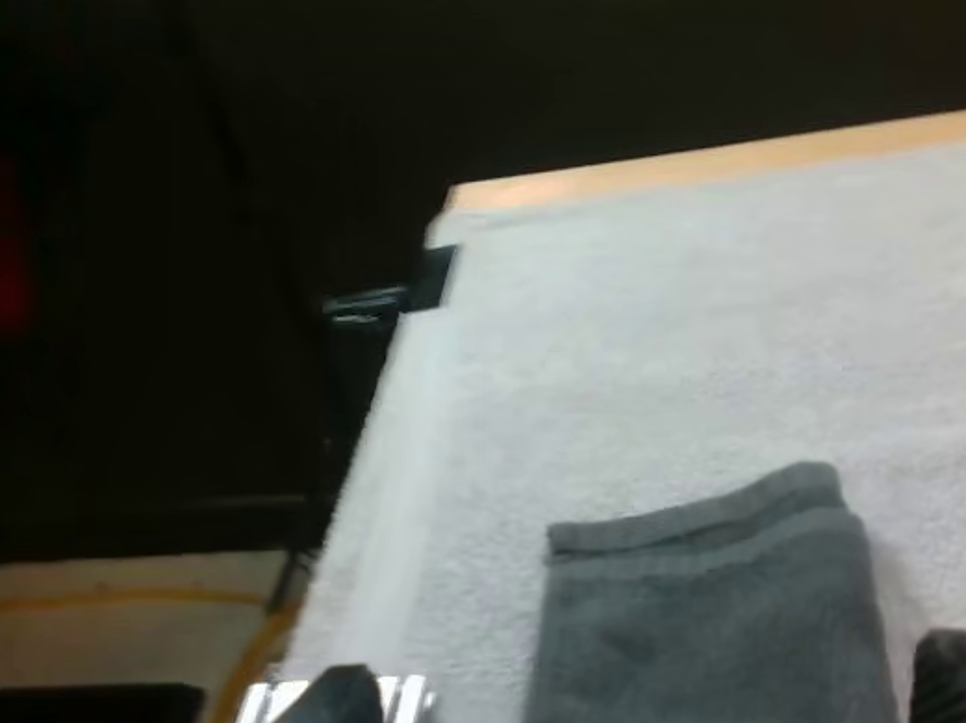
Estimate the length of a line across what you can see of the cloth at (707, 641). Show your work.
Physical size ≈ 14.1 cm
Edges: (540, 633), (882, 650)
Size in pixels = sqrt((882 - 540)^2 + (650 - 633)^2) = 342 px
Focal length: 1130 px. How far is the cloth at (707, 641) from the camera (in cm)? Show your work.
Distance = focal length * physical size / size in pixels = 1130 * 14.1 / 342 = 46.6 cm
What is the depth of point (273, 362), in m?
1.359
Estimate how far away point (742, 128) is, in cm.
102.5
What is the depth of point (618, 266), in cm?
69.5
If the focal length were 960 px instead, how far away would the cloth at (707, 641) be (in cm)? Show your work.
Distance = focal length * physical size / size in pixels = 960 * 14.1 / 342 = 39.6 cm
